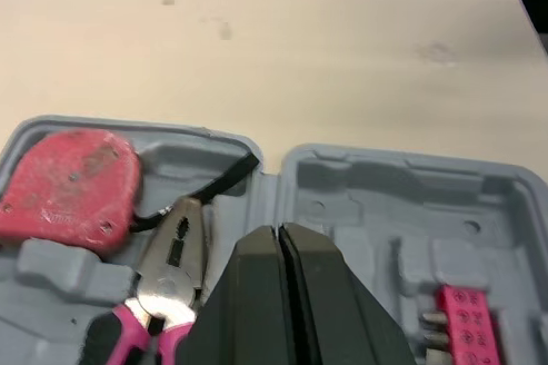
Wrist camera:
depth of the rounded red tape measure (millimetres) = 189
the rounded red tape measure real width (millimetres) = 56
